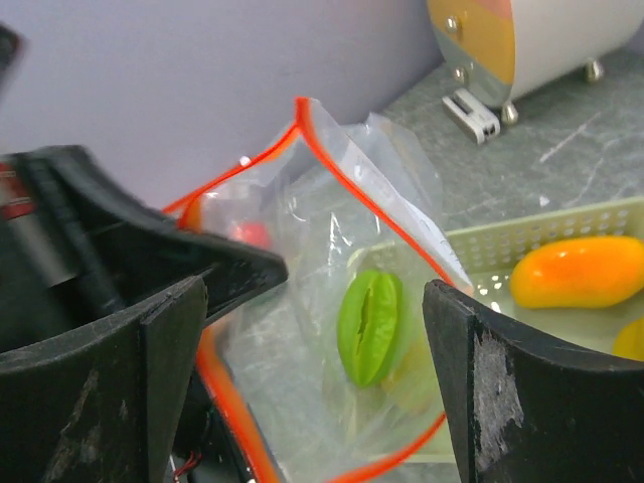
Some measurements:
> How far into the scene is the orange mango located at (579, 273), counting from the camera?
Roughly 14.4 inches.
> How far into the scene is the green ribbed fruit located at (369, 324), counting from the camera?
Roughly 13.4 inches.
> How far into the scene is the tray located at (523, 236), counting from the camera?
Roughly 15.7 inches.
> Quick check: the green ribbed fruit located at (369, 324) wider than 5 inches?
No
